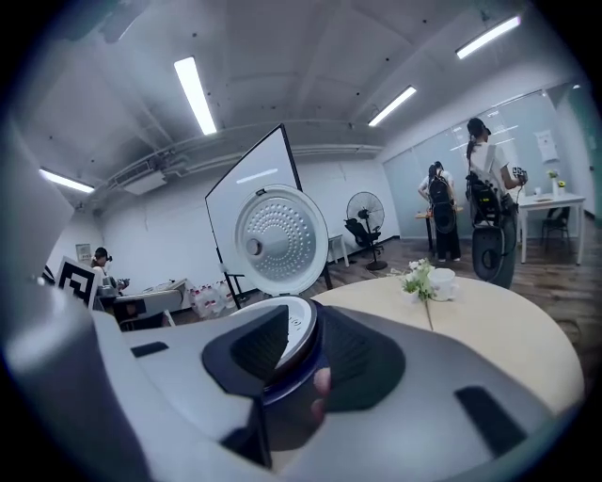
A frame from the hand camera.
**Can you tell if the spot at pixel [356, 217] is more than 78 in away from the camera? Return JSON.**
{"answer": true}

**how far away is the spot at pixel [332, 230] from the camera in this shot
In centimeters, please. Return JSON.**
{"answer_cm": 338.7}

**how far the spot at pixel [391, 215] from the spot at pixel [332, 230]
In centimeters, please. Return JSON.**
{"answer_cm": 204.7}

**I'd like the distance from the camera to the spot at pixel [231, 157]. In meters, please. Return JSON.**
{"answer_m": 2.313}

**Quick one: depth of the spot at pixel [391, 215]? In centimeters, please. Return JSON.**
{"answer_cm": 385.8}

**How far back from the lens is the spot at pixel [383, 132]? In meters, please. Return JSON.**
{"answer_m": 3.208}

